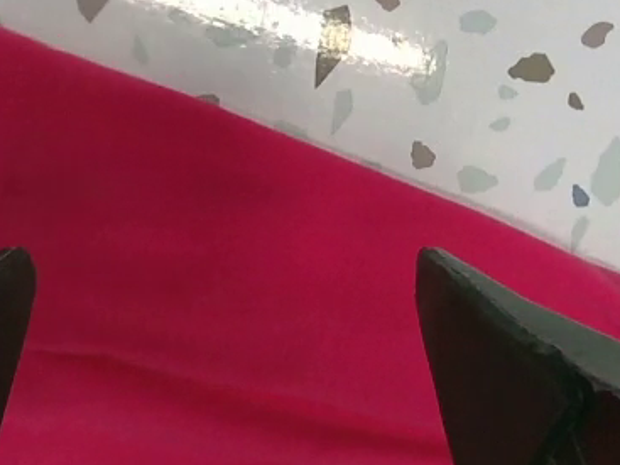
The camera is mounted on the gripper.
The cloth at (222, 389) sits 3.5 inches from the gripper's fingertips.
